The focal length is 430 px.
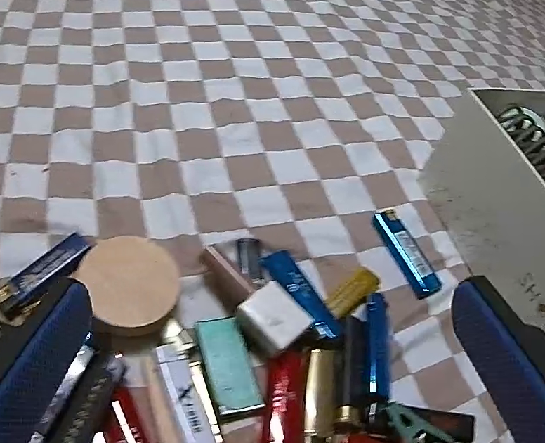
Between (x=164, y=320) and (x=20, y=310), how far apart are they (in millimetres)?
99

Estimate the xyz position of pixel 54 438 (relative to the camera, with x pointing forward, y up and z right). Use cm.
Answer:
(19.4, -12.3, -11.7)

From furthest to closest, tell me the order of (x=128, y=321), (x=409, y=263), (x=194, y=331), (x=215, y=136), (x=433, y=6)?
(x=433, y=6) → (x=215, y=136) → (x=409, y=263) → (x=194, y=331) → (x=128, y=321)

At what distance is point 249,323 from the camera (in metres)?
0.269

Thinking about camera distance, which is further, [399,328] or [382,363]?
[399,328]

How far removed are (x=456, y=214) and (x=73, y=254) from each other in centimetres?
31.9

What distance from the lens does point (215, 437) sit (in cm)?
22.3

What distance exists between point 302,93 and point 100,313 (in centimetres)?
31.9

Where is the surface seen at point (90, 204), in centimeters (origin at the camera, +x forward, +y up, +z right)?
(31.7, 1.0, -14.2)

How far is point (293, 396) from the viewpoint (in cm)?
25.8

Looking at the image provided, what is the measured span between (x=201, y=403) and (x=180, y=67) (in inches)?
13.67

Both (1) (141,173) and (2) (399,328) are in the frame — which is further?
(1) (141,173)

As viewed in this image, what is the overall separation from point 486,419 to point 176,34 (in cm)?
50.6

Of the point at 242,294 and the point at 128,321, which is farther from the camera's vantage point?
the point at 242,294

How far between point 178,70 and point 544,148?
1.217 ft

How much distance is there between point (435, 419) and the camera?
0.257 m

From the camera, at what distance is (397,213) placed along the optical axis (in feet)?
1.238

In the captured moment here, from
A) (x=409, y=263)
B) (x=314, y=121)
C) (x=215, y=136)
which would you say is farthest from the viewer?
(x=314, y=121)

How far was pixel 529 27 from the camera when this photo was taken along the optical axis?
78.4 cm

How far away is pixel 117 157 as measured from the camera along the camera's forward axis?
1.149 ft

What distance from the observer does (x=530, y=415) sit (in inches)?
2.76

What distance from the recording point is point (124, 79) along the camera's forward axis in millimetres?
410

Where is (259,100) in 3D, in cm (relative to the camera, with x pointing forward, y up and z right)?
(43.2, 12.4, -1.3)
